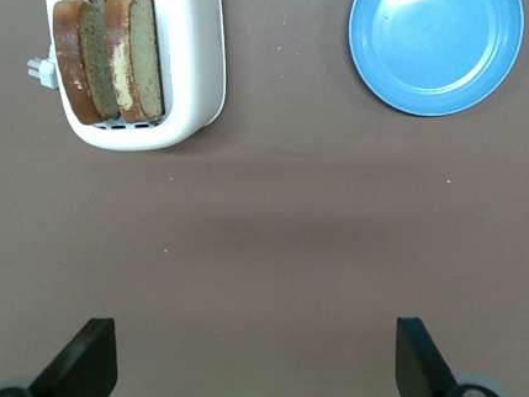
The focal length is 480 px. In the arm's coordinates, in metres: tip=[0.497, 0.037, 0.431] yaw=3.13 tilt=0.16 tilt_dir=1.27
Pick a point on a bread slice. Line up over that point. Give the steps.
Bread slice: pixel (131, 37)
Where the gripper would land: (295, 112)
Gap right in the image ≈ -0.114 m
Gap up in the image ≈ 0.097 m
Image right, in the arm's axes = (cos(yaw), sin(yaw)) = (cos(3.13), sin(3.13)) = (-1.000, 0.012)
Image up, in the arm's axes = (-sin(yaw), cos(yaw)) = (-0.012, -1.000)
Move = gap right * image right + gap up * image up = -0.114 * (-1.000, 0.012) + 0.097 * (-0.012, -1.000) = (0.113, -0.098) m
Goal = tip + move = (0.497, 0.037) + (0.113, -0.098) = (0.610, -0.061) m
Distance to move = sqrt(0.113^2 + (-0.098)^2) = 0.150 m
Lined up before moving (within 0.02 m)? 0.150 >= 0.02, so no
